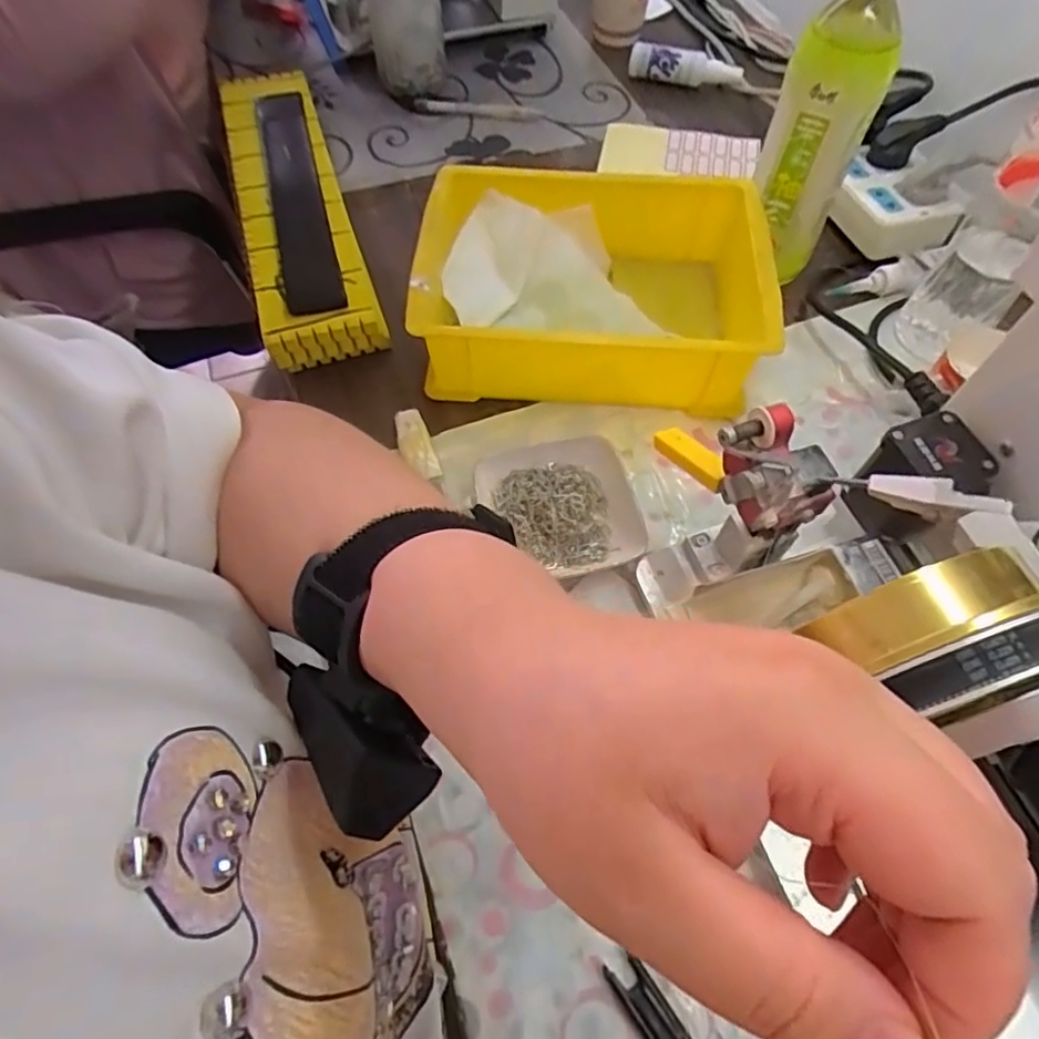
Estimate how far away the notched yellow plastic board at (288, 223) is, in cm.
55.0
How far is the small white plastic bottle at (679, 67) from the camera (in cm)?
67.1
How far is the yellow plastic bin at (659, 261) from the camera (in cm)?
49.7
